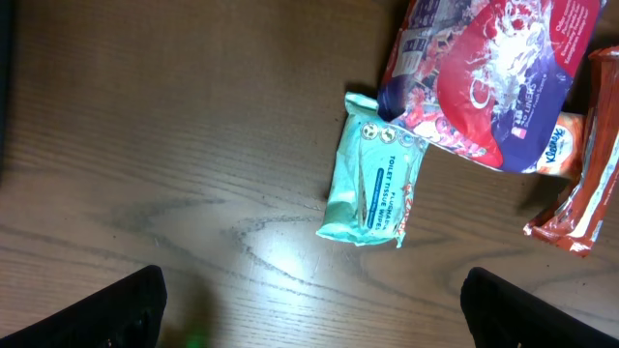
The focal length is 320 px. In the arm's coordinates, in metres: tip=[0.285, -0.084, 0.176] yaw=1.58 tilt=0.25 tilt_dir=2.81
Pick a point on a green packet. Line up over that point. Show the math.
Green packet: pixel (381, 153)
Spot straight below the gripper: (293, 165)
Offset right in the image: about 0.069 m
Offset up in the image: about 0.015 m
Image right, in the arm's axes = (cos(yaw), sin(yaw)) = (cos(1.58), sin(1.58)) = (-0.009, 1.000)
Image up, in the arm's axes = (-sin(yaw), cos(yaw)) = (-1.000, -0.009)
Move = offset right * image right + offset up * image up = 0.069 * (-0.009, 1.000) + 0.015 * (-1.000, -0.009) = (-0.016, 0.069) m
New position = tip + move = (0.285, -0.084) + (-0.016, 0.069) = (0.269, -0.015) m
Length of the move = sqrt((-0.016)^2 + 0.069^2) = 0.071 m
Lined up before moving (within 0.02 m)? 0.071 >= 0.02, so no
